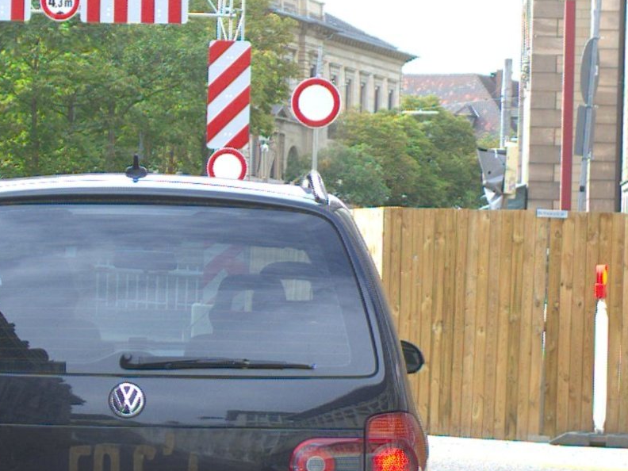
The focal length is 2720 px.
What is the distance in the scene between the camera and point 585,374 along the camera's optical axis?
23.6 meters

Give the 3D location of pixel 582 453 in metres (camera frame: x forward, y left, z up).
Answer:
(21.63, -2.13, -1.72)

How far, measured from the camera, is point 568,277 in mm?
23629

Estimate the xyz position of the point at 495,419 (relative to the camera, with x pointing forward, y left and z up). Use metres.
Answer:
(23.84, -1.59, -1.60)

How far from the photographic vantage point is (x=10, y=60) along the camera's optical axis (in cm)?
5799

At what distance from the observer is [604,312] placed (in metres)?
23.5

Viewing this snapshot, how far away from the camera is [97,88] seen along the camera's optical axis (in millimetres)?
66268

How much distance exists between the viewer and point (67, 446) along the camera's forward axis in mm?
6956

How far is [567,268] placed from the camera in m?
23.6

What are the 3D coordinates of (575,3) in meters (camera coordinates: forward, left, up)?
(58.73, -5.61, 4.95)

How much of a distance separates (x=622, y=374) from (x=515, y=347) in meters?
1.04

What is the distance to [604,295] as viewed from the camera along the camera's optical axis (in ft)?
77.1

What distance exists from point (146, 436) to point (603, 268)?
16839mm

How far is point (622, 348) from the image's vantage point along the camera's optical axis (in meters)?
23.2

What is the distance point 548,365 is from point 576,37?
3564 cm
